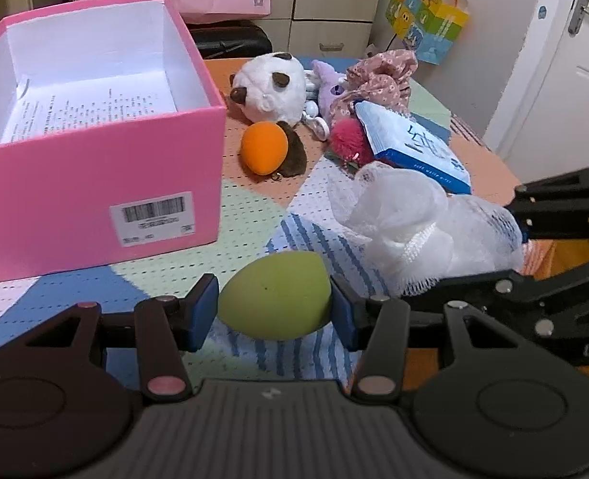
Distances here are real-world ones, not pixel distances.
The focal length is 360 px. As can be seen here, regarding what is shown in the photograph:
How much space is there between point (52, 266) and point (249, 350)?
0.14 meters

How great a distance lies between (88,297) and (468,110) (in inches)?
39.22

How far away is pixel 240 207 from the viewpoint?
27.4 centimetres

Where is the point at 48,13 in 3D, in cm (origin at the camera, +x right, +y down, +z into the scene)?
(-27.0, -24.3, 26.6)

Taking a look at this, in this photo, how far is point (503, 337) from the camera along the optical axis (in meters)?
0.08

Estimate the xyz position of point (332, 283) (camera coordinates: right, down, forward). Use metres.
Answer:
(0.016, 0.018, 0.147)

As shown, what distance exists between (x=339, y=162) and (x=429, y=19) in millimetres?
737

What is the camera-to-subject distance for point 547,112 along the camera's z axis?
0.82 meters

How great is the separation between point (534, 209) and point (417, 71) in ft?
3.43

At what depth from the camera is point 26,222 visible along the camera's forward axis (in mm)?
163

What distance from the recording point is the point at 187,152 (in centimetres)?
17.6

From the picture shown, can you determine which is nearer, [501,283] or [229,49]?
[501,283]

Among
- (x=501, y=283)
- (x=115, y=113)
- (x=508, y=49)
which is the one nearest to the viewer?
(x=501, y=283)

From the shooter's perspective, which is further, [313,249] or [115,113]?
[115,113]

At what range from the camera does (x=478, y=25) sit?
0.73 meters

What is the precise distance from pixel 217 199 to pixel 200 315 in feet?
0.35

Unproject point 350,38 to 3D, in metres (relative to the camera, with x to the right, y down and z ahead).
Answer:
(0.222, -0.740, 1.178)

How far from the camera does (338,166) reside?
32.4cm

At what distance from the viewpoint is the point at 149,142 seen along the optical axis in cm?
16.0

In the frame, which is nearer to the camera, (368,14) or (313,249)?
(313,249)

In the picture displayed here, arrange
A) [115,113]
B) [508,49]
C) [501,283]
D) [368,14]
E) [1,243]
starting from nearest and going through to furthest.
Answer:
[501,283] < [1,243] < [115,113] < [508,49] < [368,14]

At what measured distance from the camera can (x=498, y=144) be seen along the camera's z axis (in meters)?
0.88

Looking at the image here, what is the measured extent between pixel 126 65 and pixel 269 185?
25.2cm
